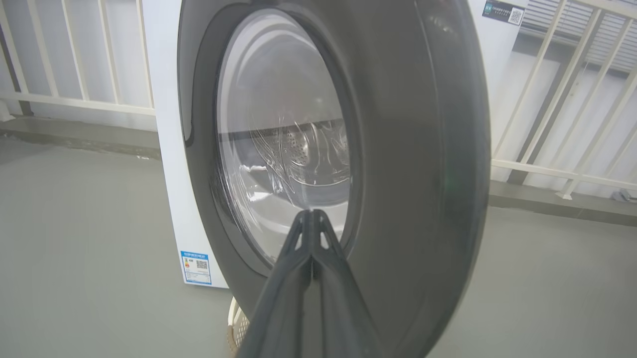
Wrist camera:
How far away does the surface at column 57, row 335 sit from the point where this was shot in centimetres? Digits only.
46.3
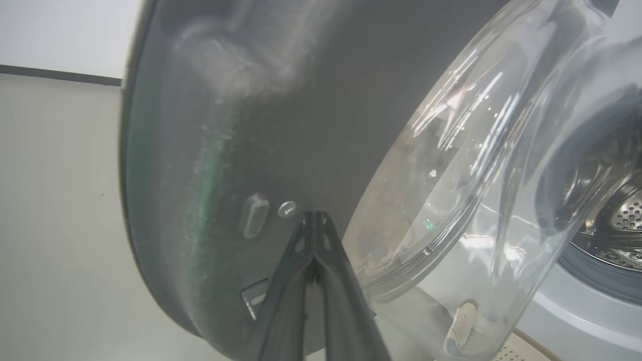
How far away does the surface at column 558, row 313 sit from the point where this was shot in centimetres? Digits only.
42.1
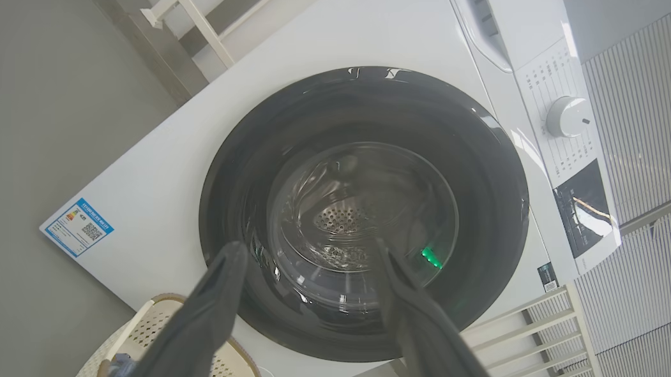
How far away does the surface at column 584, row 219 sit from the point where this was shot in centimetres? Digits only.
52.0
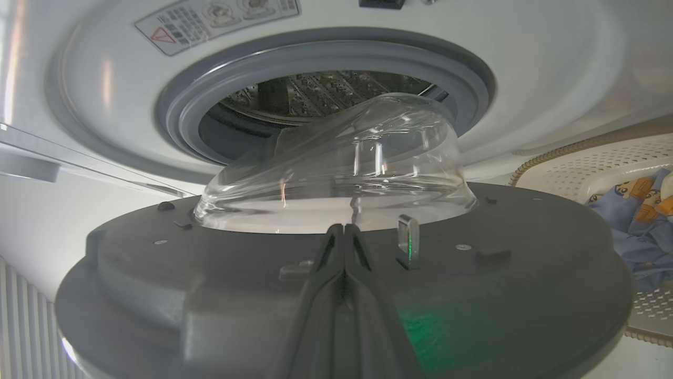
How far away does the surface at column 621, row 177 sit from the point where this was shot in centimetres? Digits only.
36.2
